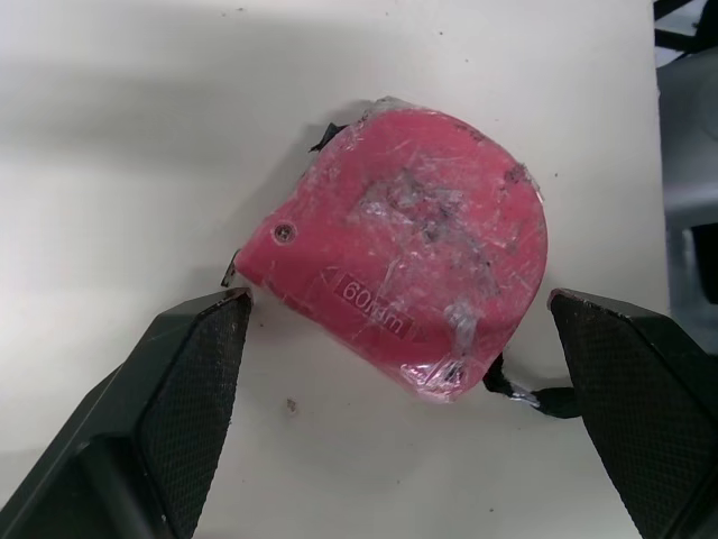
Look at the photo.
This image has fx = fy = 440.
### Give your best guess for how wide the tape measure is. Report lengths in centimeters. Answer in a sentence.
Edge to edge, the tape measure spans 5.3 cm.

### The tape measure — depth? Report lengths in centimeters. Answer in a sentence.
From where the picture was taken, the tape measure is about 8.6 cm away.

